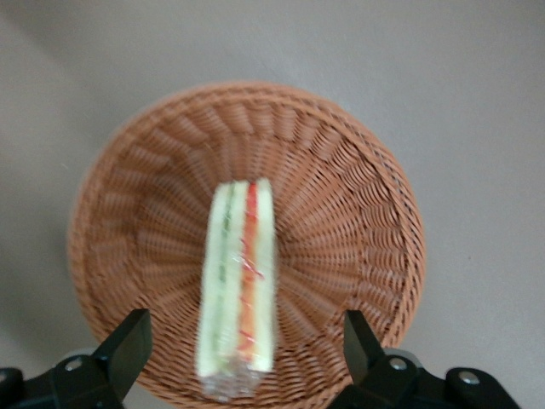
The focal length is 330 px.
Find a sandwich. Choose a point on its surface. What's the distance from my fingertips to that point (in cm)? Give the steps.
Where the fingertips would meet: pixel (250, 314), depth ≈ 16.3 cm
Sandwich: pixel (238, 286), depth ≈ 22.5 cm
Forward = object depth − fingertip depth = 22.5 − 16.3 = 6.2 cm
Right of the fingertips ≈ -1.2 cm
Down from the fingertips ≈ 0.1 cm
Total distance = √(forward² + right² + down²) = √(6.2² + (-1.2)² + 0.1²) = 6.3 cm
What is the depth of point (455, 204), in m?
0.317
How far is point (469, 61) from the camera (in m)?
0.293
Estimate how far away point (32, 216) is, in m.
0.320
